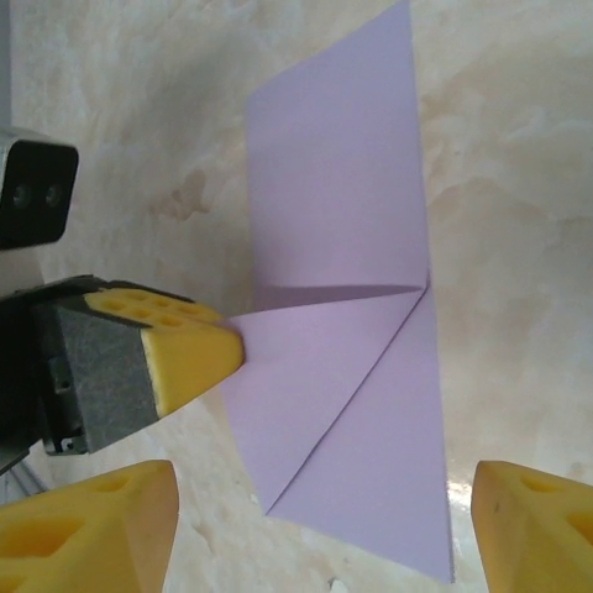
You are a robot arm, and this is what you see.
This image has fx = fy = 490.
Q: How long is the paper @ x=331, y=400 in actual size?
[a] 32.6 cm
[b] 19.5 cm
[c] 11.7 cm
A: b
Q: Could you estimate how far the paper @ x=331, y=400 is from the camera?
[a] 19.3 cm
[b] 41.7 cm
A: a
